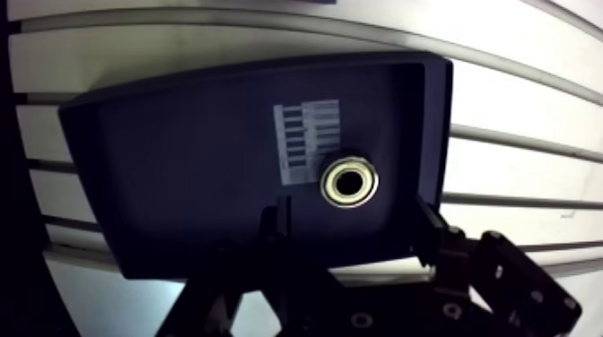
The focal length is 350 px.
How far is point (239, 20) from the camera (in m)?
0.17
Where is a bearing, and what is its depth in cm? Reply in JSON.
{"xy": [348, 182], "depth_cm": 20.2}
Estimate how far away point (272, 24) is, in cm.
17.4
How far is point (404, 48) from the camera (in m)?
0.18
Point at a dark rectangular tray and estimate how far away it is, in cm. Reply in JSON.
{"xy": [179, 161], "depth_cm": 20.1}
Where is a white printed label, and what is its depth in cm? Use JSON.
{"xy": [306, 139], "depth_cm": 19.5}
